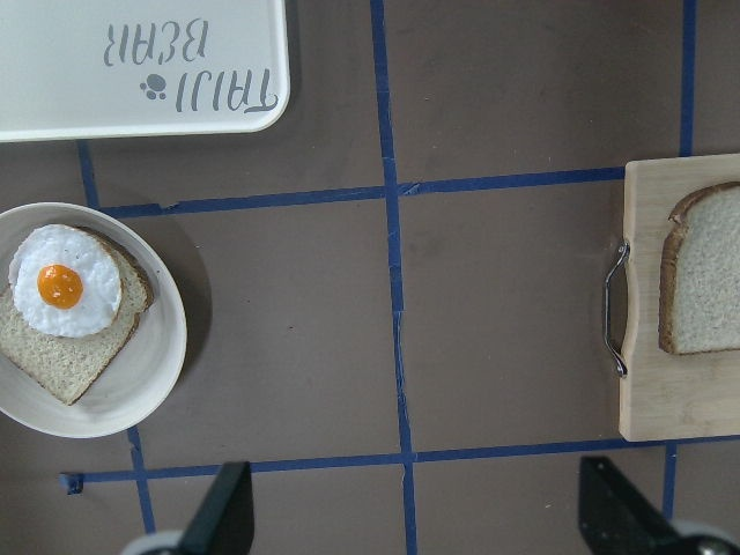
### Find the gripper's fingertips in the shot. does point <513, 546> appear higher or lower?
Point <513, 546> is lower in the shot.

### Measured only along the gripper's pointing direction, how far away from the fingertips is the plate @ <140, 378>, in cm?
The plate @ <140, 378> is 29.9 cm ahead.

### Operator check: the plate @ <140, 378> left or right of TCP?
Hmm, left.

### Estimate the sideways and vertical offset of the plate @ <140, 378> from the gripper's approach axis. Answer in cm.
It's 21.4 cm left and 6.3 cm down.

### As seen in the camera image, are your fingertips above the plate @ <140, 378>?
No.

